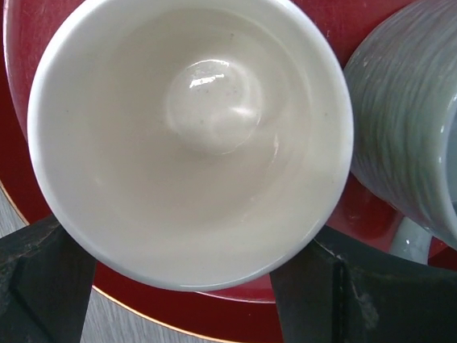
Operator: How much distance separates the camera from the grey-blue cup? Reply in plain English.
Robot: Maybe 97 mm.
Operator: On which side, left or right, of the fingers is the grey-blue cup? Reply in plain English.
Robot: My answer: right.
